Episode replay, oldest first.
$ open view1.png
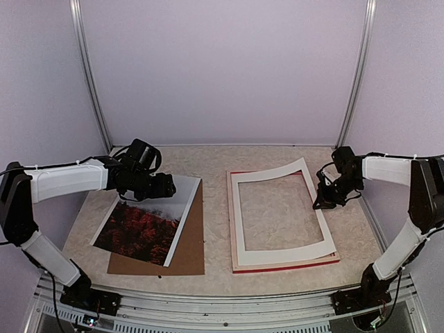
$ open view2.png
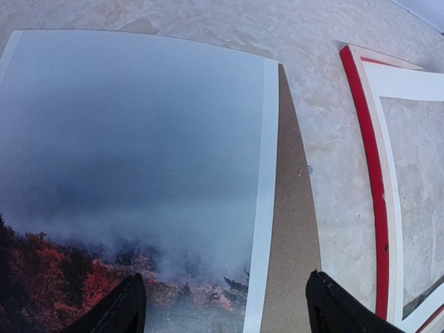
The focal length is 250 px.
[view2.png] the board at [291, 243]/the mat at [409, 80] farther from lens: the mat
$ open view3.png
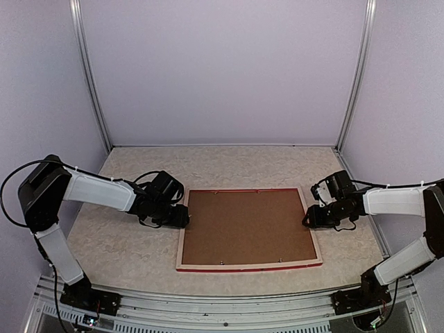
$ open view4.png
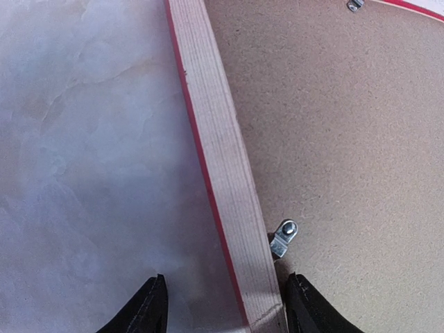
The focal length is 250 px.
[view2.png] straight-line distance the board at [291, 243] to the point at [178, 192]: 11 centimeters
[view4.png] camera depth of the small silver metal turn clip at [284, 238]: 10 centimeters
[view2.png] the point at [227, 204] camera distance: 20 centimeters
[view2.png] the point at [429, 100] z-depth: 32 centimeters
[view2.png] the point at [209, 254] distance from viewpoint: 19 centimeters
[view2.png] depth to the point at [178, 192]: 20 centimeters
